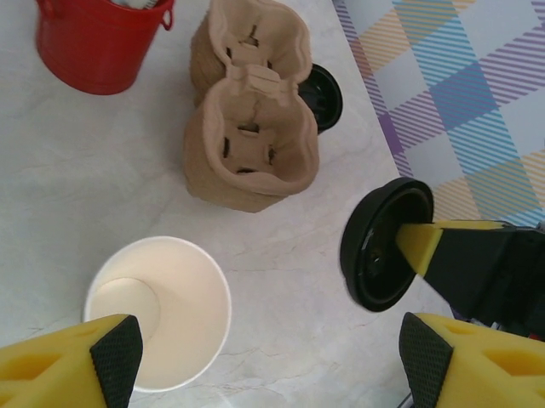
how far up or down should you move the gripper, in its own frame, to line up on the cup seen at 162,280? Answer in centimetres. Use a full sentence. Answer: The up/down offset of the cup seen at 162,280 from the tool axis, in the gripper's own frame, is 10.7 centimetres down.
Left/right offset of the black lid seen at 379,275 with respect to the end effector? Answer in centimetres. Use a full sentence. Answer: The horizontal offset in the image from the tool tip to the black lid seen at 379,275 is 7.7 centimetres to the right.
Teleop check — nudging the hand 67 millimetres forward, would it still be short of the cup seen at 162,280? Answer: yes
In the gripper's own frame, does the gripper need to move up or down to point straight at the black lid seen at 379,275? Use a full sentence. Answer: In the gripper's frame, pointing straight at the black lid seen at 379,275 requires the gripper to move down.
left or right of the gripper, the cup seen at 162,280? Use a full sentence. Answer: For alignment with the cup seen at 162,280, the direction of travel is left.
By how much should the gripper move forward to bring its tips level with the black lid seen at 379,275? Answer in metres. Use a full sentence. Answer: Projected onto the approach axis, the distance from the fingertips to the black lid seen at 379,275 comes to 0.118 metres.
